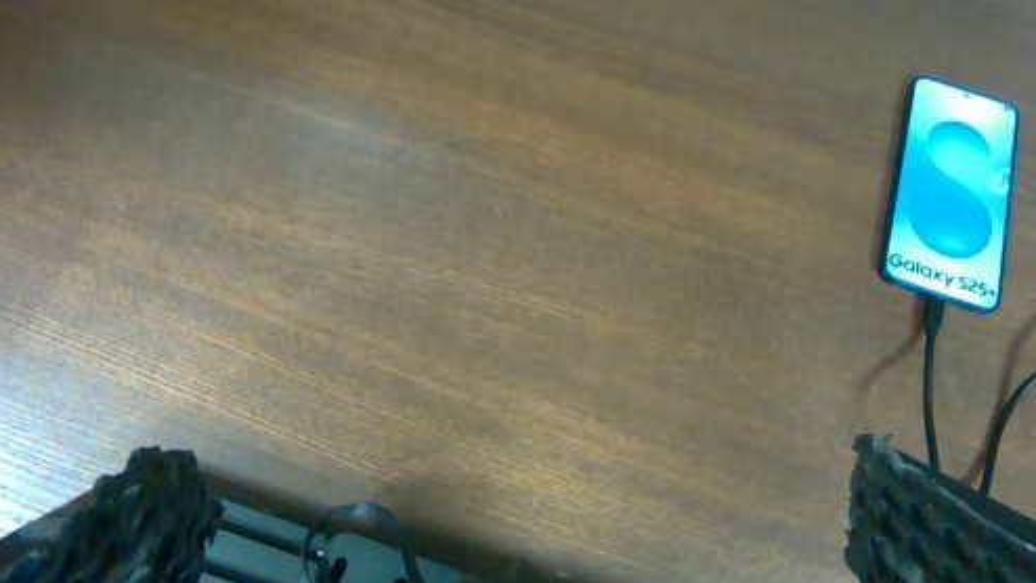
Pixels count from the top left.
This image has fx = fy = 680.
> distance camera the phone
Answer in centimetres. Reply in plain English.
Around 43.1 centimeters.
> The phone — how wide is it in reality? Answer in centimetres. Reply in plain English.
About 7.7 centimeters across.
